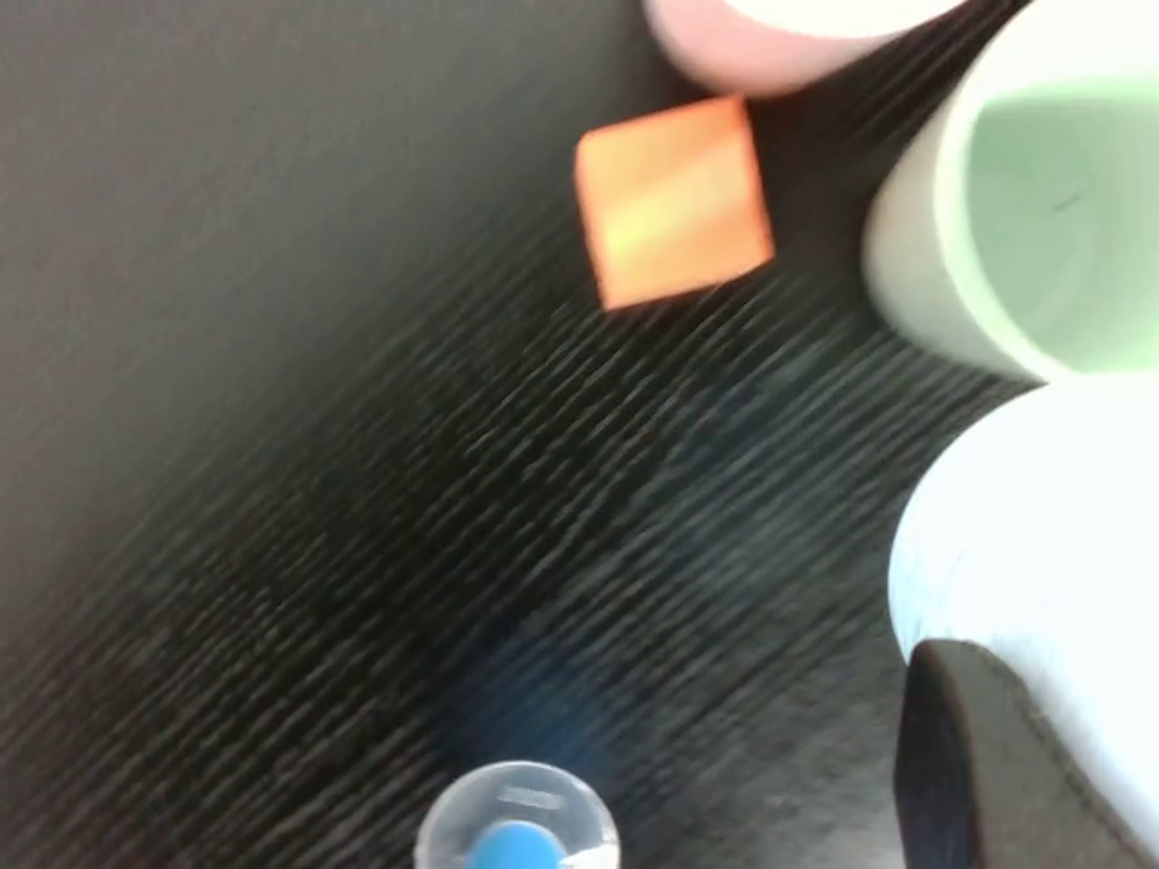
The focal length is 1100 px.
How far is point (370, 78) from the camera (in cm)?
29.9
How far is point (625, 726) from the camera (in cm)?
30.2
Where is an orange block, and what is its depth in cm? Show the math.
Location: (674, 223)
Edges: (651, 115), (695, 291)
Size in pixels = √((695 - 651)² + (291 - 115)²) = 181 px
True size ≈ 4.5 cm
Distance = focal length · true size / size in pixels = 1100 · 4.5 / 181 = 27.3 cm
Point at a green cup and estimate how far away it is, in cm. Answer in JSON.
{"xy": [1051, 238], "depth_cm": 29.7}
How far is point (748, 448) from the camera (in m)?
0.30
